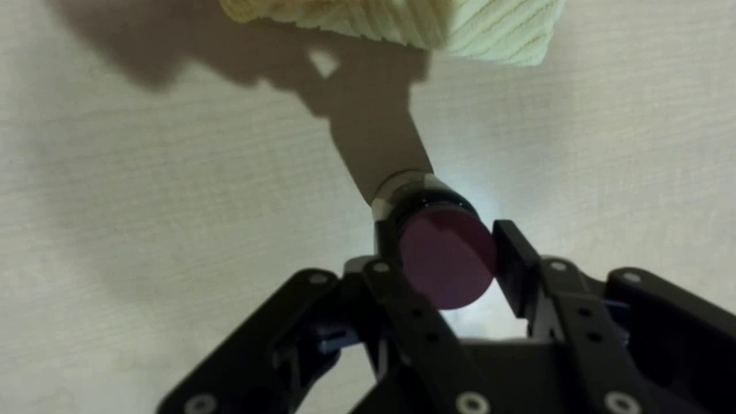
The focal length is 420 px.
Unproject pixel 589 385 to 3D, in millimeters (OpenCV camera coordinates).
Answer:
(38, 31, 73)

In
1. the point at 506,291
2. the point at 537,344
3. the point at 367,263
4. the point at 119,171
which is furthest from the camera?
the point at 119,171

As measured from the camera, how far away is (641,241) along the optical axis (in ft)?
0.96

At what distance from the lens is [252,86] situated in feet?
0.80

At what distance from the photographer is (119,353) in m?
0.29

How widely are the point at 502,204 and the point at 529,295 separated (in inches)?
5.95

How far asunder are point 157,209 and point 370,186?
5.26 inches

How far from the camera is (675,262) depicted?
0.981 ft

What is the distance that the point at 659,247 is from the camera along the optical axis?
29.4 cm

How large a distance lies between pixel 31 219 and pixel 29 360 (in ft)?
0.35

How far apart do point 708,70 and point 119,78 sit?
347 mm

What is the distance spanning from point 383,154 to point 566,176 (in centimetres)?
12.0

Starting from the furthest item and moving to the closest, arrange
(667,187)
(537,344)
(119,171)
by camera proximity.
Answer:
(667,187) → (119,171) → (537,344)

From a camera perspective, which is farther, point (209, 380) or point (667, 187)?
point (667, 187)

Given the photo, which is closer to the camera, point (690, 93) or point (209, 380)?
point (209, 380)

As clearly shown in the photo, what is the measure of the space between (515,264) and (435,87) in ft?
0.47

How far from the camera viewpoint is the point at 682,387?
0.10 m

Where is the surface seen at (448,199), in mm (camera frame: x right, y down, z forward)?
(33, -4, 175)

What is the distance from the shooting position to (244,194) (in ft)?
0.86

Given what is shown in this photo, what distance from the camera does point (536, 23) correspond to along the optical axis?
0.712 ft

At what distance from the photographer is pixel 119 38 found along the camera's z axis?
0.758 ft

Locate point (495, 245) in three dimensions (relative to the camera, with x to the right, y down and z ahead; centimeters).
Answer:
(4.8, 1.4, 16.2)

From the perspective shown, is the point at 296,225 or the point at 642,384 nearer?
the point at 642,384
